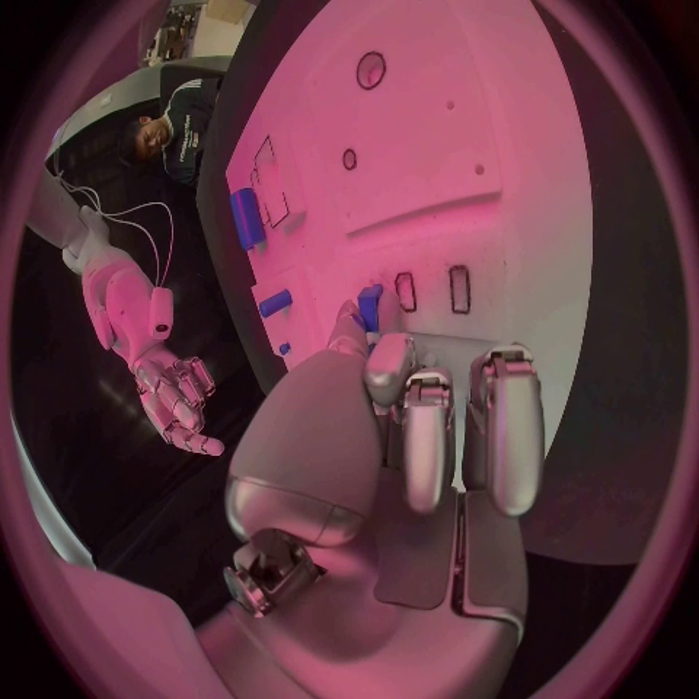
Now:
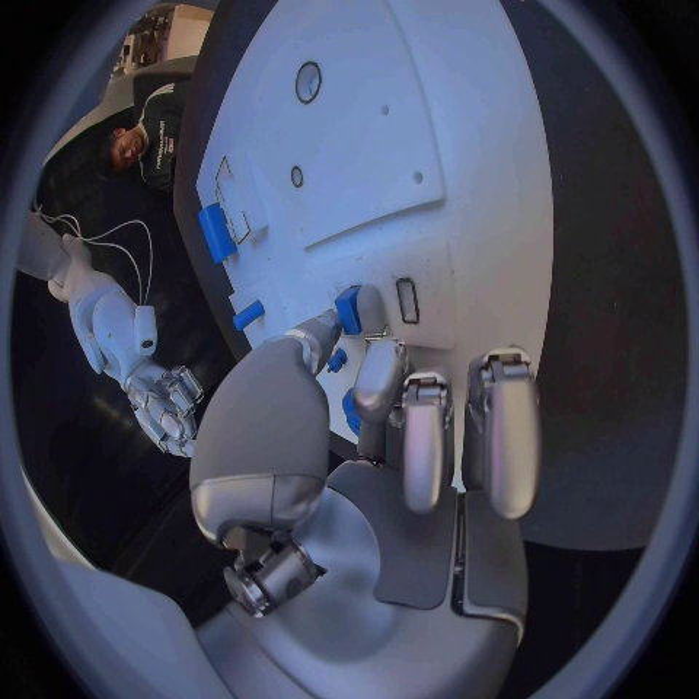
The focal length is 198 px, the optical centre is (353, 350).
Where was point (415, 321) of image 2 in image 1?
[465, 310]
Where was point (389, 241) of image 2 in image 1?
[443, 229]
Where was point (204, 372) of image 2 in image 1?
[214, 367]
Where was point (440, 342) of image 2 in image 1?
[488, 335]
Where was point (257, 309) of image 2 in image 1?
[283, 298]
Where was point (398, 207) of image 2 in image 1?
[457, 195]
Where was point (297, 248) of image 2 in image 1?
[339, 234]
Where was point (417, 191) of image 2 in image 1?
[477, 182]
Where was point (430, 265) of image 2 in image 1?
[485, 255]
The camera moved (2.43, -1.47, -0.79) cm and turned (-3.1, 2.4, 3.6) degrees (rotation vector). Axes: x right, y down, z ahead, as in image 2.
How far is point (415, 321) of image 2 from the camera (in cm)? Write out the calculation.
Same point in image 1: (465, 310)
Lens distortion: too large to triangulate
Depth ≈ 11.8 cm
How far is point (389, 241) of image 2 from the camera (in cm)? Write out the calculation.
Same point in image 1: (443, 229)
Lens distortion: too large to triangulate
Depth ≈ 10.9 cm
